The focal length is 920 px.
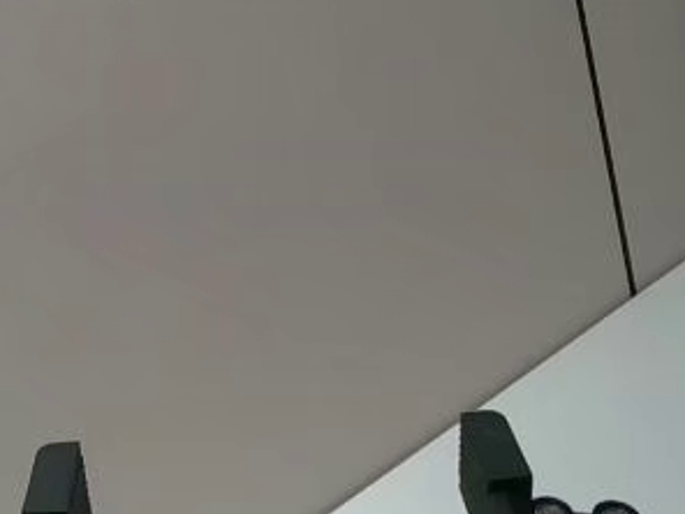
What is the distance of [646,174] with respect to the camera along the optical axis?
0.51 meters

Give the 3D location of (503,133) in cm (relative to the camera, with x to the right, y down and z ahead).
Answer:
(7.6, -6.0, 44.4)

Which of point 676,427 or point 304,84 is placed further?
point 676,427

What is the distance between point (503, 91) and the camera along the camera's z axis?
0.44 metres

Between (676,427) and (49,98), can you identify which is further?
(676,427)

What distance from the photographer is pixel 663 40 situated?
499mm

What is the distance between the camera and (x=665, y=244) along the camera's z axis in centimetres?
52.9

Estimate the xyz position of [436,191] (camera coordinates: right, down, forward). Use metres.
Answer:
(0.042, -0.031, 0.425)

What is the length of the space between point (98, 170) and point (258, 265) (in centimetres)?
8.1

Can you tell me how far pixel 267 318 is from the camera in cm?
38.2

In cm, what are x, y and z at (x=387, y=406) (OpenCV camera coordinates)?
(1.9, 6.7, 42.9)

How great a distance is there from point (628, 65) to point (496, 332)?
0.16 metres

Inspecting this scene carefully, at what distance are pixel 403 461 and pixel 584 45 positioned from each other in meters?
0.22

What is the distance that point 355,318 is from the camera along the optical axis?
410 millimetres

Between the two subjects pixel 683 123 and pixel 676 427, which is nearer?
pixel 676 427

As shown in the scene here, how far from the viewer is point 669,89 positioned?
508mm

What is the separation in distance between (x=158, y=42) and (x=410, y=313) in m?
0.17

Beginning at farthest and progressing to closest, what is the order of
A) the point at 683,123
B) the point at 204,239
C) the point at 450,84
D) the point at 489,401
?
the point at 683,123, the point at 489,401, the point at 450,84, the point at 204,239

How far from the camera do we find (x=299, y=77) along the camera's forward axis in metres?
0.37

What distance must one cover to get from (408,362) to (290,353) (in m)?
0.07

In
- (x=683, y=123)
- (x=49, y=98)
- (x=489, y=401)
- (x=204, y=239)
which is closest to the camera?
(x=49, y=98)

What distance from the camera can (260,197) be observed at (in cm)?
37.1

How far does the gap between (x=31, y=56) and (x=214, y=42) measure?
0.240 feet
